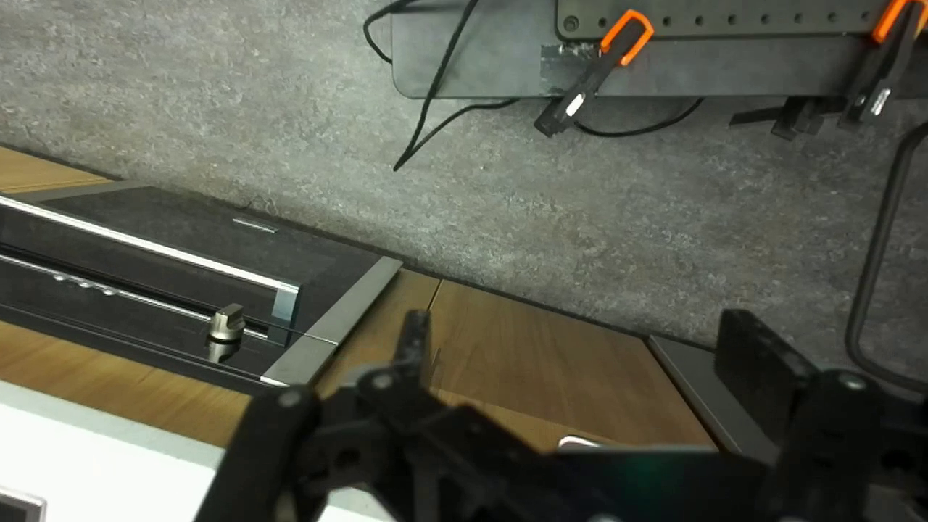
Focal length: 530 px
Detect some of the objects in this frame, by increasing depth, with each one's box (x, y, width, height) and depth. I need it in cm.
orange black clamp: [839, 0, 89, 128], 41.6 cm
orange black clamp: [534, 9, 120, 128], 42.3 cm
gray metal plate: [390, 0, 538, 99], 45.3 cm
wooden cabinet: [0, 149, 711, 301], 82.5 cm

